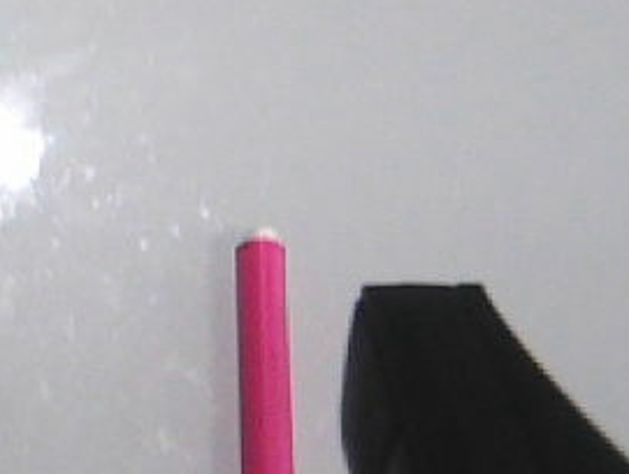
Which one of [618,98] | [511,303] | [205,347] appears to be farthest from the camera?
[618,98]

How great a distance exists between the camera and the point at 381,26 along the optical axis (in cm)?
42.2

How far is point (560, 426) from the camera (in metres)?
0.095

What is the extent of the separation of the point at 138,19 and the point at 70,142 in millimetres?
57

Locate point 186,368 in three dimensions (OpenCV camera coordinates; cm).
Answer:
(-3.9, 4.0, 35.4)

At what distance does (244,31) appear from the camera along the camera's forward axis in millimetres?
410

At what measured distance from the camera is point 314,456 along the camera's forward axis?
0.351 m

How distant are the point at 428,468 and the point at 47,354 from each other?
0.895 feet

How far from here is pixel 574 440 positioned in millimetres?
94

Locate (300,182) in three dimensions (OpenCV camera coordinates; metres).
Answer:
(-0.005, -0.018, 0.388)

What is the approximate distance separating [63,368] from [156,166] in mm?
75

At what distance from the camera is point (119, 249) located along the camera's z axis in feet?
1.199

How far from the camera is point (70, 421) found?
0.340 m

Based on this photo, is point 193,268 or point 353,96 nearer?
point 193,268

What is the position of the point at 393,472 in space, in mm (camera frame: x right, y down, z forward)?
(6, 19, 97)

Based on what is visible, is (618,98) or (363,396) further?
(618,98)

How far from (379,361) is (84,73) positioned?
12.09 inches

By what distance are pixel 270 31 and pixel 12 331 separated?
14.4 cm

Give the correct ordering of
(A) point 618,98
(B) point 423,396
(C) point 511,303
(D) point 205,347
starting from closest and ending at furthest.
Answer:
(B) point 423,396 → (D) point 205,347 → (C) point 511,303 → (A) point 618,98

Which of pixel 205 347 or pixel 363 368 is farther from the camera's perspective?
pixel 205 347

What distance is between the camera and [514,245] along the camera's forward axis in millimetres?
393

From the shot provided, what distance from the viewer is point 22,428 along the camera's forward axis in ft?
1.103
